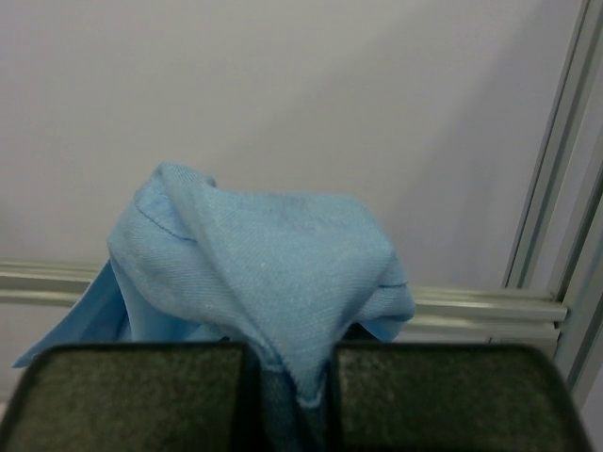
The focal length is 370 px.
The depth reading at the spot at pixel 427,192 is 57.9 cm.
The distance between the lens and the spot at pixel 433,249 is 61.5 cm.
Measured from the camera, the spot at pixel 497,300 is 31.1 cm away.
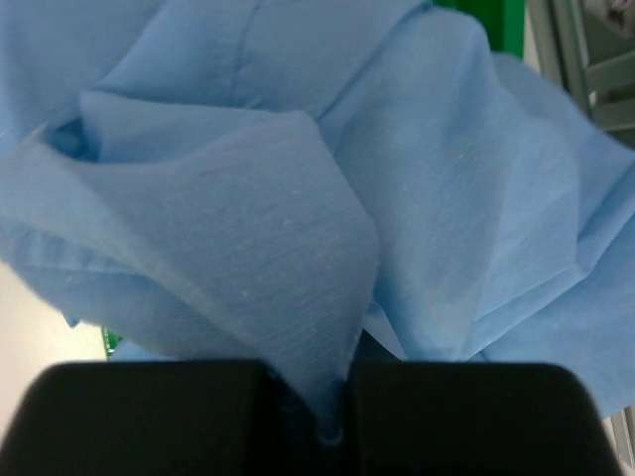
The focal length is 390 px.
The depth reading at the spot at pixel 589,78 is 22.4 cm.
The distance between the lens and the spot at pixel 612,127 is 21.8 cm.
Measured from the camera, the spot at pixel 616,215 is 18.3 cm away.
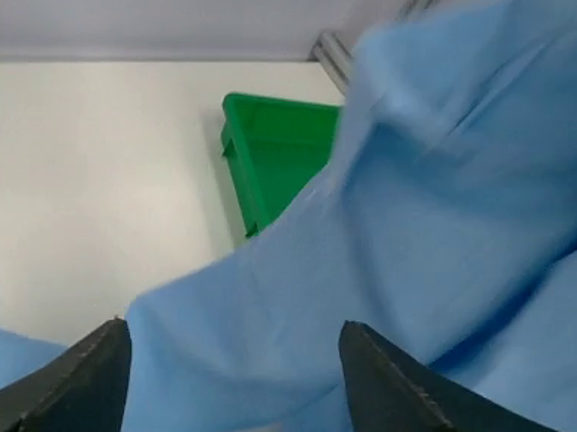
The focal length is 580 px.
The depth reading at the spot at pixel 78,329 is 52.5 cm.
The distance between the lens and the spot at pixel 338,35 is 98.1 cm.
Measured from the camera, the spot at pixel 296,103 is 77.3 cm away.
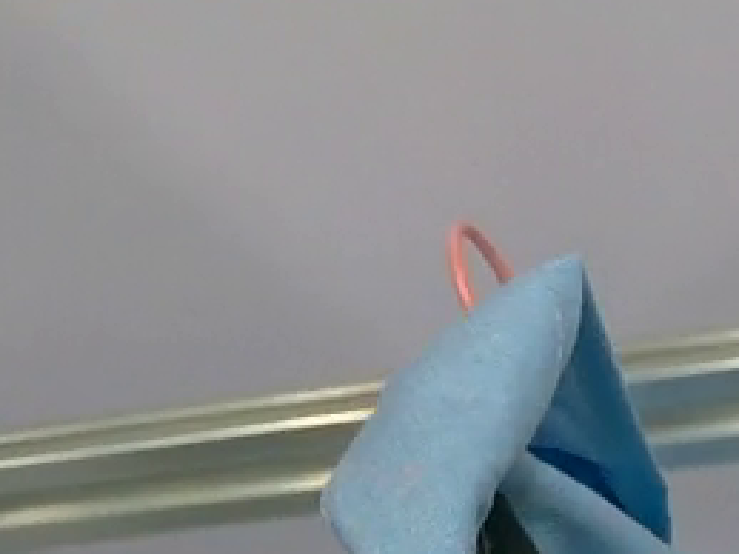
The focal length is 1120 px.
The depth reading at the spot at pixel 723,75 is 55.6 cm.
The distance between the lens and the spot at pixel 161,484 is 33.0 cm.
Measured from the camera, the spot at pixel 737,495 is 63.3 cm away.
